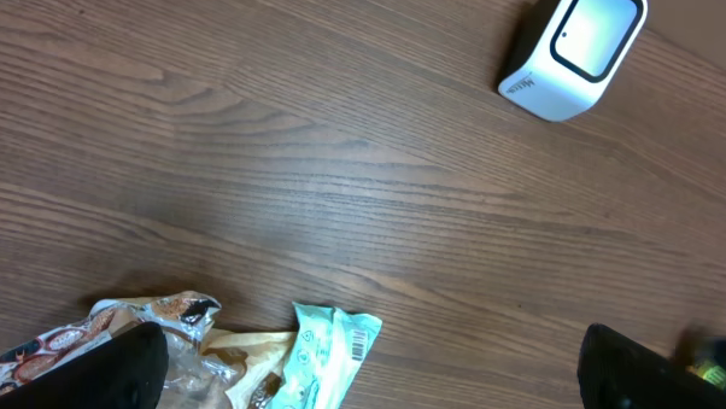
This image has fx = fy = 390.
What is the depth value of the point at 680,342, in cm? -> 49.1 centimetres
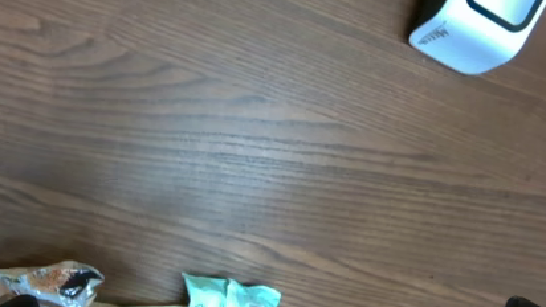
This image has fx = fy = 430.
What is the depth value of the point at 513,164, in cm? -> 46.4 centimetres
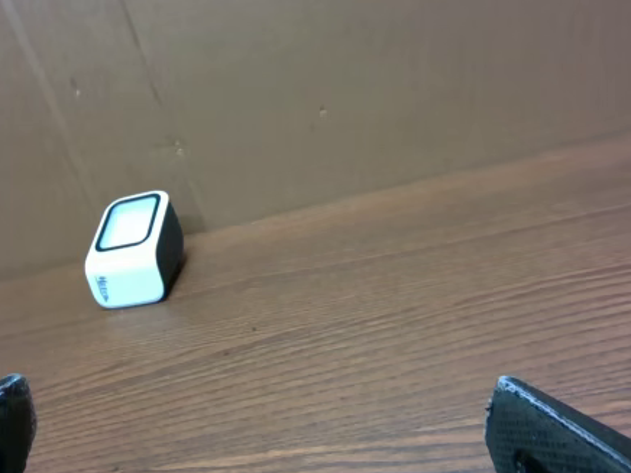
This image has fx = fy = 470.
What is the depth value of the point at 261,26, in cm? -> 54.2 centimetres
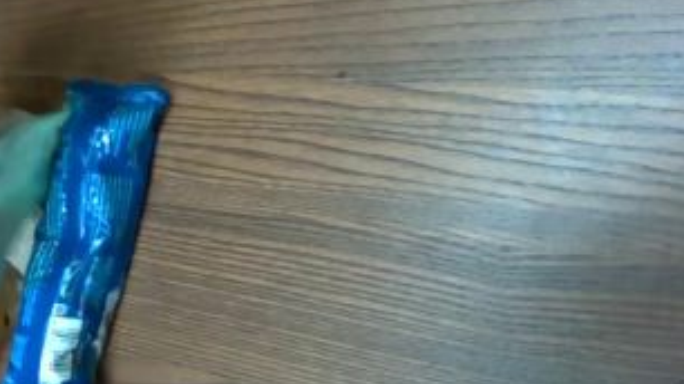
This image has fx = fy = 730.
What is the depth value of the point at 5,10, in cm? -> 44.4 centimetres
